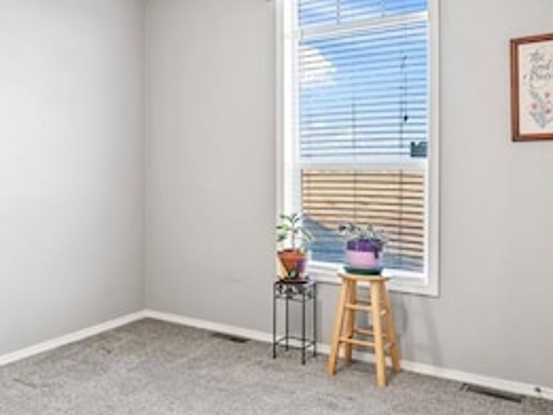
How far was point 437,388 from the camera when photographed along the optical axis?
12.2 ft

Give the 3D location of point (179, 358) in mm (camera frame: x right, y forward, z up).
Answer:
(-641, 3961, -960)

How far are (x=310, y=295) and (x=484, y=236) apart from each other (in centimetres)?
109

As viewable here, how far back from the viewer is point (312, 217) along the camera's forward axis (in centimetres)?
437

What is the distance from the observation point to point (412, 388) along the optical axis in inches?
146

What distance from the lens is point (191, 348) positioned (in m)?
4.20

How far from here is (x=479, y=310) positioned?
3.84 m

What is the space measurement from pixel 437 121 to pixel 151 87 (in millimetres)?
2164

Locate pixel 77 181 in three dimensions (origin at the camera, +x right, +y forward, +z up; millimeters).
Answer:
(-1414, 4188, 185)

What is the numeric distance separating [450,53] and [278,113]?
1118mm

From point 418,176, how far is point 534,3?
3.65 ft

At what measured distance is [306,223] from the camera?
438 cm

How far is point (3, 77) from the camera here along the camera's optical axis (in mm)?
3506

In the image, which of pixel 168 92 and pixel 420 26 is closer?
pixel 420 26

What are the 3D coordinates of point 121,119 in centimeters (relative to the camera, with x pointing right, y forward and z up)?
(-120, 461, 68)

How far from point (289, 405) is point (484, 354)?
1189mm

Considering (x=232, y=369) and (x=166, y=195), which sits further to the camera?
(x=166, y=195)

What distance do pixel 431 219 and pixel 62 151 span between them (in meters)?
2.37

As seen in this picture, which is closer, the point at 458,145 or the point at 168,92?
the point at 458,145

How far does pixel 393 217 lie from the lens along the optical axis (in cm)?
412

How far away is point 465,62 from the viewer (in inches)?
149
